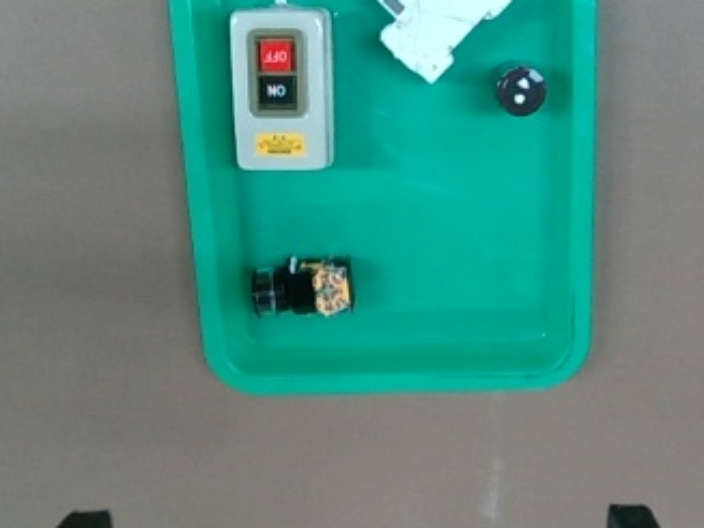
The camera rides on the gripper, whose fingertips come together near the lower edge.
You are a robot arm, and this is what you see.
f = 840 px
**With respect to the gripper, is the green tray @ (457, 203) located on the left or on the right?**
Right

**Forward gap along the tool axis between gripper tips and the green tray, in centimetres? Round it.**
Approx. 41 cm

